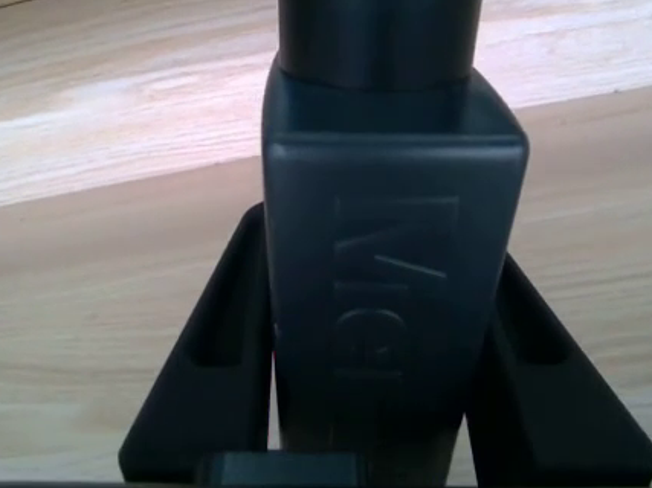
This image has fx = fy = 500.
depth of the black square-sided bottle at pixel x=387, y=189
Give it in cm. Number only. 6.5
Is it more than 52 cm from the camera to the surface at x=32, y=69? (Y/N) N
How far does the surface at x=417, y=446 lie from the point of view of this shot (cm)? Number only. 9.3
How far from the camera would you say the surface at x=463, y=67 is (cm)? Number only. 7.3
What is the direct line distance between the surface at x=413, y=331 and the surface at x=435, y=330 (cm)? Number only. 0.4
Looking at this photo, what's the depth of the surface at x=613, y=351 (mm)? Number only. 175
